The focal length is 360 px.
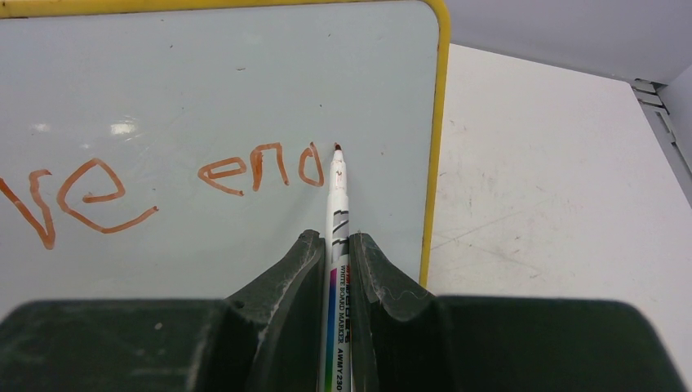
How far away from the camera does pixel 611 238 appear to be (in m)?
0.35

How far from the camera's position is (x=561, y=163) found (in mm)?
396

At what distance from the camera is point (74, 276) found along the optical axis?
6.58 inches

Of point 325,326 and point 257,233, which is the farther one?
point 257,233

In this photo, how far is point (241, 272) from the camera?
0.20m

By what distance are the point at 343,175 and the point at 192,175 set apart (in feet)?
0.23

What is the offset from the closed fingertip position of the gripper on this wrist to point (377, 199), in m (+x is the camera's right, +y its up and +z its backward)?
(0.022, 0.016, -0.051)

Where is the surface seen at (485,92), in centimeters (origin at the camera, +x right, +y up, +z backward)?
(18.2, 13.2, -45.0)

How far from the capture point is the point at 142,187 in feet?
0.52

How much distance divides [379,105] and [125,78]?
0.11 m

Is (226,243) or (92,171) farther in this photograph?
(226,243)

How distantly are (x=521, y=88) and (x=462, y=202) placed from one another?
0.724 ft

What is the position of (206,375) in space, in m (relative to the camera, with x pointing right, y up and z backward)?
(-0.012, -0.015, -0.030)

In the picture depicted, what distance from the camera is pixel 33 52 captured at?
0.410 feet

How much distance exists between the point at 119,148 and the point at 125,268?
0.208ft

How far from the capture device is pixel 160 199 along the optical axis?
0.16m

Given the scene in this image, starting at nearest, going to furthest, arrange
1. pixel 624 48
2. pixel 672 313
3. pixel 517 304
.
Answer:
pixel 517 304, pixel 672 313, pixel 624 48

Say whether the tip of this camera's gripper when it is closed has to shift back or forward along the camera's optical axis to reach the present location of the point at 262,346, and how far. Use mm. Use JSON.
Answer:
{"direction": "back", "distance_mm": 104}

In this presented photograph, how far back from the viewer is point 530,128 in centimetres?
42.2

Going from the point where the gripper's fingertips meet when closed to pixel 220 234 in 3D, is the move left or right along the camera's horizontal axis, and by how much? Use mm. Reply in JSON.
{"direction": "left", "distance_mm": 60}

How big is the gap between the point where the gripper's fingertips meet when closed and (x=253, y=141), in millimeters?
60

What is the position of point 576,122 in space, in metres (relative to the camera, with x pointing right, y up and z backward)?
(0.293, 0.093, -0.440)

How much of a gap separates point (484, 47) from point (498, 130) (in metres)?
0.19

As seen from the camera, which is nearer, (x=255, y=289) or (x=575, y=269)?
(x=255, y=289)

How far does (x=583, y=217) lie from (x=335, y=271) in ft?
1.11

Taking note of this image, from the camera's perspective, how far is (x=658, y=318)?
30.5cm

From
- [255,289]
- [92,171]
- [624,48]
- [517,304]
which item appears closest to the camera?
[517,304]
